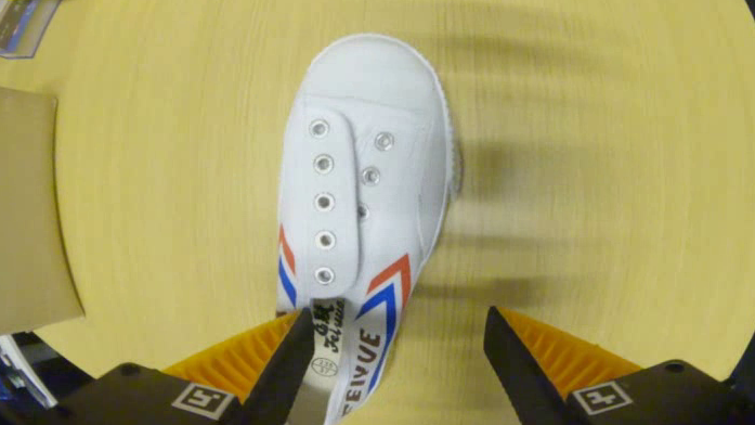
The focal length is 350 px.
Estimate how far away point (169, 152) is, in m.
0.21
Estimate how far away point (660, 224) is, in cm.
17.5
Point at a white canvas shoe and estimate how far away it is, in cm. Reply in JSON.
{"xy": [371, 177], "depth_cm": 15.1}
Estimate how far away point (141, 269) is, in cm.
20.6
